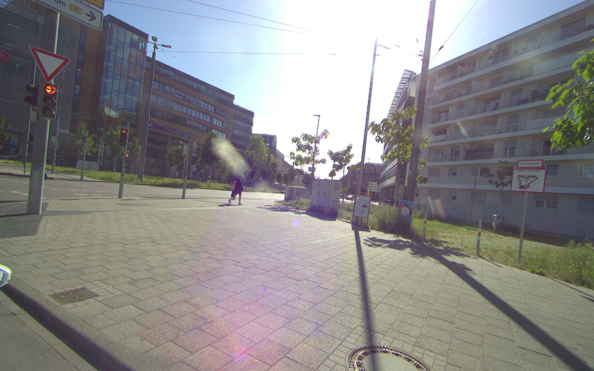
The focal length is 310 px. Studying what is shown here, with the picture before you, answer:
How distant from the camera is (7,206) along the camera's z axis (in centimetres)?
865

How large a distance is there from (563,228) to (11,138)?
242 ft

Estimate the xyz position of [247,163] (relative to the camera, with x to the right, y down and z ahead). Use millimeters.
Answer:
(-7902, -4597, 47317)

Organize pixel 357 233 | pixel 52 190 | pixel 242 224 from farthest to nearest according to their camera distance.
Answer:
pixel 52 190, pixel 357 233, pixel 242 224

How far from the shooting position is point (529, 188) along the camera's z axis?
7.82m

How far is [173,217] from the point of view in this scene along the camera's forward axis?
9.81 meters

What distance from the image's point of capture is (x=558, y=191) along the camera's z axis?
1148 inches

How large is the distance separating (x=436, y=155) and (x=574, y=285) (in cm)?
4266

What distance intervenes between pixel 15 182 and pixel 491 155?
1651 inches

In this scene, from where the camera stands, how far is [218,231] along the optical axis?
8.03 m

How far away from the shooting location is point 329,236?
923cm

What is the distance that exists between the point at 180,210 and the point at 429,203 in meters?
41.0

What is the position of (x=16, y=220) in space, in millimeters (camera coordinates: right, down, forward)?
(-6332, 582, 6853)

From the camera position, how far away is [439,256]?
308 inches

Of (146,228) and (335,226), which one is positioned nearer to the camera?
(146,228)

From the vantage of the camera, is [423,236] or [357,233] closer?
[357,233]

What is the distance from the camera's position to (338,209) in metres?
16.7

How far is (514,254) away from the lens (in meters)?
9.19

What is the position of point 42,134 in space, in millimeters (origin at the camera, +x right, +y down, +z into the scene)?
(-42415, -9489, 50656)

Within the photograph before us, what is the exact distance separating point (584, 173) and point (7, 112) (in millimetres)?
74246

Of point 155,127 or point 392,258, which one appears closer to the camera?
point 392,258

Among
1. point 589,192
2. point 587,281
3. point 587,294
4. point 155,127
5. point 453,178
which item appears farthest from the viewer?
point 155,127

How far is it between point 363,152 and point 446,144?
34.4 meters
